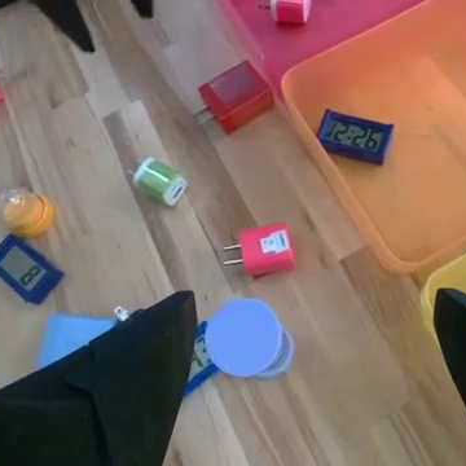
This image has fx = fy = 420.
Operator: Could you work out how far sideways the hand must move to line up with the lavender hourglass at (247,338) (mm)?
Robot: 31mm to the left
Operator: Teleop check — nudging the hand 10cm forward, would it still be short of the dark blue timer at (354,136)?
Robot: yep
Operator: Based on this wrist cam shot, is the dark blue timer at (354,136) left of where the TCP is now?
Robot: nope
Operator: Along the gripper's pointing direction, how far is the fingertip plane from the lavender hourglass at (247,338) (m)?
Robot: 0.104m
